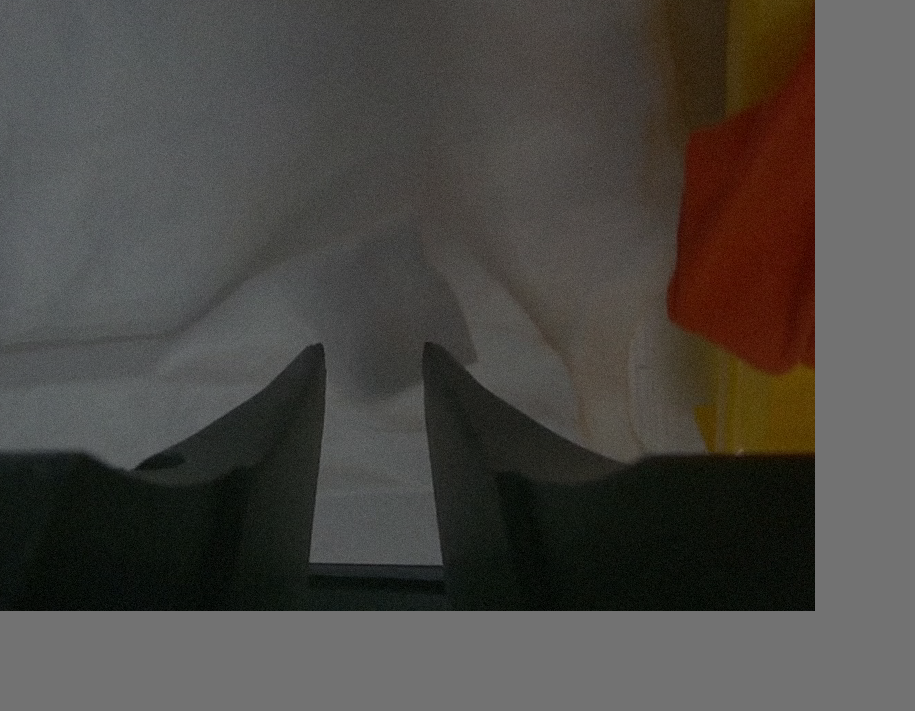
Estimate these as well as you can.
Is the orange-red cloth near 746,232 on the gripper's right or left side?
Right

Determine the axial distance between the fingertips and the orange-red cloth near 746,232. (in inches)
0.3 inches

